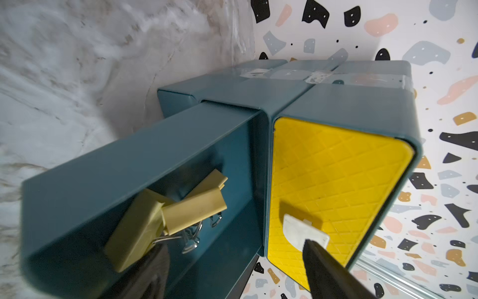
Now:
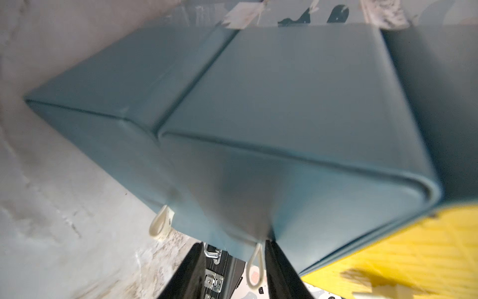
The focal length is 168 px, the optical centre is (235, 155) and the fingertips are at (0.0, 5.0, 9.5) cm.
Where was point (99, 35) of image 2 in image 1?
[188, 72]
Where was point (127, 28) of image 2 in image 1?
[202, 73]
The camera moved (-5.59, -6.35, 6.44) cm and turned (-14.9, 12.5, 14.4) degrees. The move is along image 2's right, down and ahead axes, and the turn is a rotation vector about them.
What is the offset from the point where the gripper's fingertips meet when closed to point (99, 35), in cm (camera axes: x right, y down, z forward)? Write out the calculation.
Match in image 1: (188, 72)
Lens distortion: small, but non-square pixels can throw off triangulation
Depth ≈ 9.7 cm
Right of the camera ≈ -7.9 cm
Down from the camera ≈ -6.6 cm
From the fingertips = (right, down, depth) - fingertips = (-7.9, -6.6, 9.7) - (0.0, 5.0, 9.5) = (-7.9, -11.6, 0.2) cm
Is that point where the fingertips would close? no
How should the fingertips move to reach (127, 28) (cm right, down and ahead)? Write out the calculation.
Match in image 1: (202, 73)
Lens distortion: small, but non-square pixels can throw off triangulation
Depth ≈ 11.1 cm
Right of the camera ≈ -7.2 cm
Down from the camera ≈ -7.9 cm
From the fingertips = (right, down, depth) - fingertips = (-7.2, -7.9, 11.1) - (0.0, 5.0, 9.5) = (-7.2, -12.9, 1.6) cm
Is that point where the fingertips would close? no
